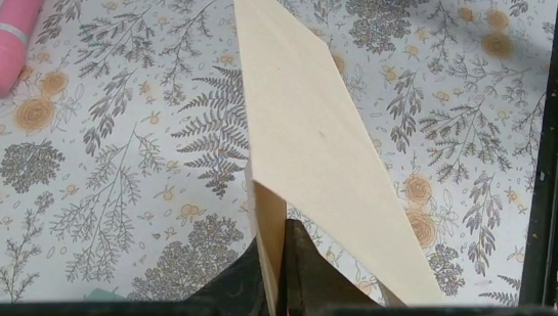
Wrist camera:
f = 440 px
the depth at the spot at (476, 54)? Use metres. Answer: 0.52
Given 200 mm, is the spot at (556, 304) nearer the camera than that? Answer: no
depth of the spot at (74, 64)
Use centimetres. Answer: 50
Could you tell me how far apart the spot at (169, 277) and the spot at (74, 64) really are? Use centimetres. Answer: 27
